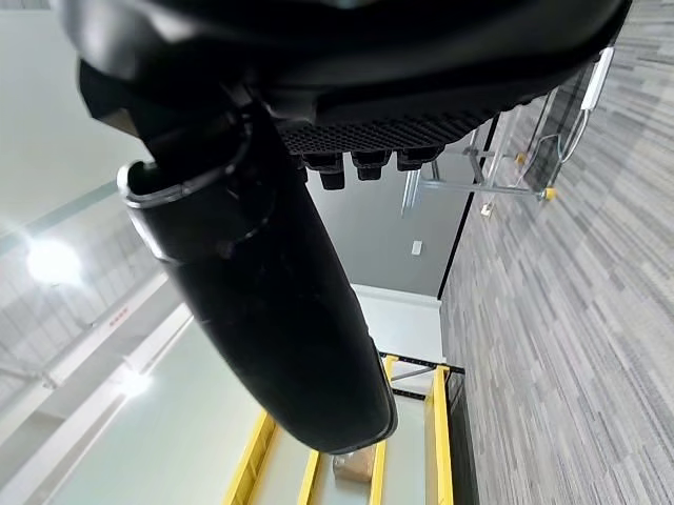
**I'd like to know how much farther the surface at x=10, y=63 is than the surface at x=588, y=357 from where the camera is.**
0.722 m

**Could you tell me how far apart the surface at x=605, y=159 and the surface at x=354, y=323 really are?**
1.428 m

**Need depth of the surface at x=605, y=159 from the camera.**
1.091 m

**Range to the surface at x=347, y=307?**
0.075 m

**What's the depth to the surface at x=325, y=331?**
0.072 m

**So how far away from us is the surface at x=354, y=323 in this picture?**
0.078 m

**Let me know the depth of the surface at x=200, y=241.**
0.060 m

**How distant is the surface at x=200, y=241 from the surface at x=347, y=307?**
0.035 m

